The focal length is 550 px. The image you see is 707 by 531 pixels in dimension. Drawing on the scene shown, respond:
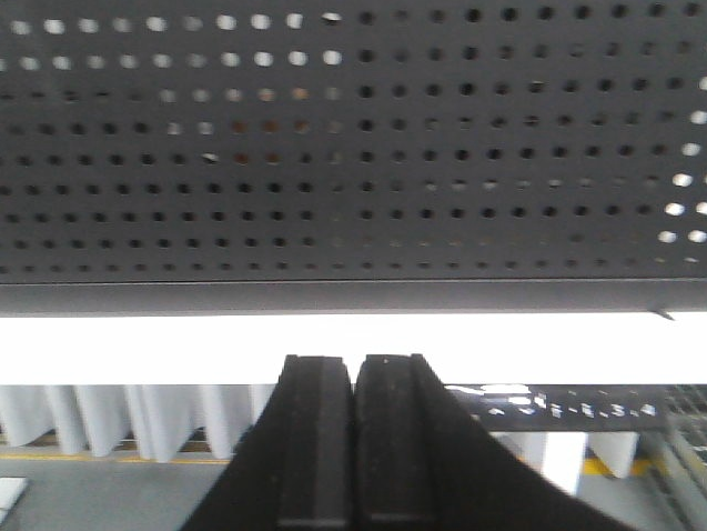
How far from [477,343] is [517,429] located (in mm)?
51

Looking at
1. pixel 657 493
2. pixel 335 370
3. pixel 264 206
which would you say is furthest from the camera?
pixel 657 493

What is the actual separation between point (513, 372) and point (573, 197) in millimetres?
100

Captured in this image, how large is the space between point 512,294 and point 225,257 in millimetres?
163

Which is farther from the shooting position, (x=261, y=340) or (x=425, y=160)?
(x=261, y=340)

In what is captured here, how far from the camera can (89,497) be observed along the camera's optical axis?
124.4cm

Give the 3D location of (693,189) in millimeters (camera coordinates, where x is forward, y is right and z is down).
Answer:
(281, 172, -39)

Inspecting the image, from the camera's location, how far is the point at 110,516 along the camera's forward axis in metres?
1.202

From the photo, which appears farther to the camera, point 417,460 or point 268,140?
point 268,140

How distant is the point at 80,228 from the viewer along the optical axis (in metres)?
0.302

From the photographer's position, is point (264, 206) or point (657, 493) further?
point (657, 493)

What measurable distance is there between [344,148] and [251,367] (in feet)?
0.438

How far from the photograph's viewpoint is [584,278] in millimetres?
309

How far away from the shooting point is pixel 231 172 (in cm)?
28.4

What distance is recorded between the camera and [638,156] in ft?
0.895

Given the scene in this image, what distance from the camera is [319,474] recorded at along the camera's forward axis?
75 mm

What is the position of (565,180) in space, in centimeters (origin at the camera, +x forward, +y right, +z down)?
(28.0, 10.8, -4.3)

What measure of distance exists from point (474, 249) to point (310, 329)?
104 millimetres

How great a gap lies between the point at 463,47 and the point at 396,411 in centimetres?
20.6

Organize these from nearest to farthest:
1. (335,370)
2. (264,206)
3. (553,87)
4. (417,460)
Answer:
(417,460) → (335,370) → (553,87) → (264,206)

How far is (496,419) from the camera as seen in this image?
30.8 cm

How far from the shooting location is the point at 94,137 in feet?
0.907

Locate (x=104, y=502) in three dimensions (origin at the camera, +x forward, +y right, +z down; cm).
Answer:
(123.1, -54.1, 51.6)
